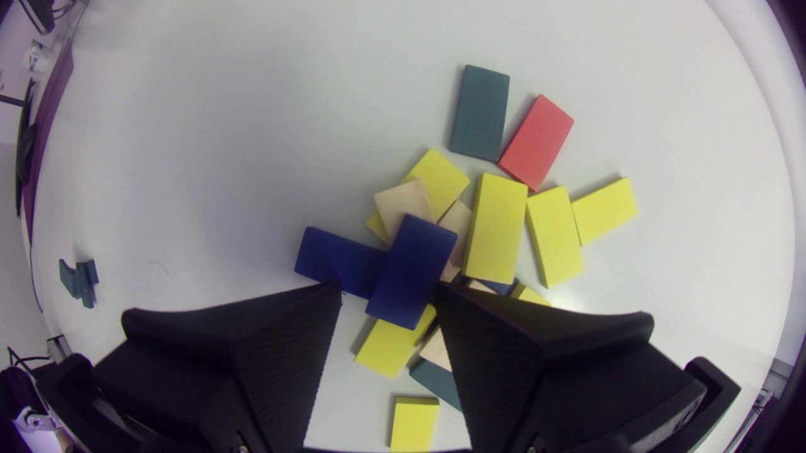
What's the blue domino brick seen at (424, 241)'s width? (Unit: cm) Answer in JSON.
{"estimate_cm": 2.1}
